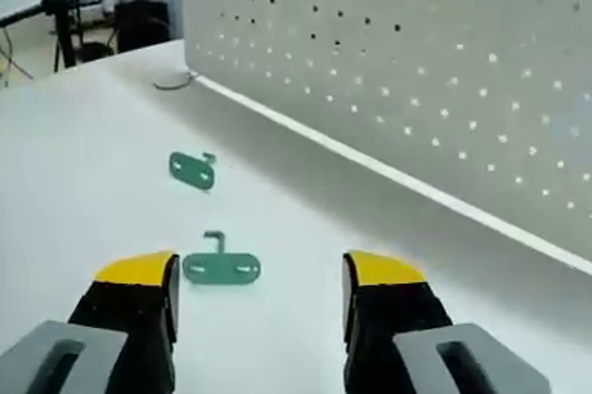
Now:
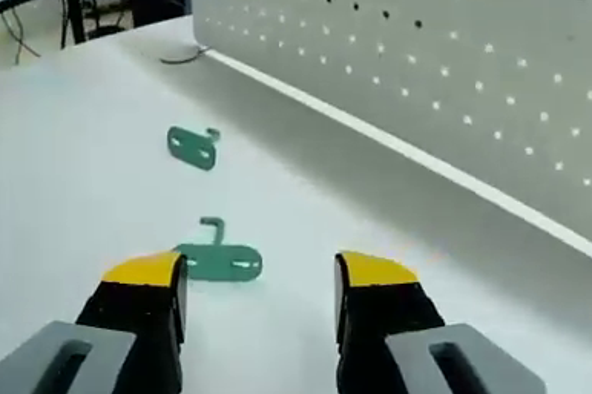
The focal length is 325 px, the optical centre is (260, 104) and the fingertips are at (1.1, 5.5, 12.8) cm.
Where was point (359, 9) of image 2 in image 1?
[347, 48]
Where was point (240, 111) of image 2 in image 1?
[232, 136]
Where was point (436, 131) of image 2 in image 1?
[427, 160]
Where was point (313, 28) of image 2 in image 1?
[300, 61]
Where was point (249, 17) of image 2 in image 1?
[239, 48]
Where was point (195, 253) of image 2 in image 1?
[202, 261]
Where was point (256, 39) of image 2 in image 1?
[245, 68]
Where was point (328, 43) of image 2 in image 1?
[314, 76]
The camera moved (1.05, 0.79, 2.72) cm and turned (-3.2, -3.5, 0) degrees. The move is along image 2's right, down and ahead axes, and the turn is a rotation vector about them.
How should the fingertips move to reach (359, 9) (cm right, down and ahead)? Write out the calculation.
Same point in image 1: (347, 48)
Lens distortion: too large to triangulate
Depth by eye ~ 22.6 cm
Right of the camera ~ 7.4 cm
Down from the camera ~ -7.1 cm
From the fingertips = (right, down, depth) - fingertips = (7.4, -7.1, 22.6) - (1.1, 5.5, 12.8) = (6.3, -12.6, 9.8) cm
Between the fingers? no
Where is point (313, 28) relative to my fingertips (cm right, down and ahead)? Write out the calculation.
Same point in image 1: (300, 61)
Lens distortion: too large to triangulate
Depth by eye ~ 26.6 cm
Right of the camera ~ 4.5 cm
Down from the camera ~ -6.5 cm
From the fingertips = (right, down, depth) - fingertips = (4.5, -6.5, 26.6) - (1.1, 5.5, 12.8) = (3.4, -12.0, 13.8) cm
Between the fingers? no
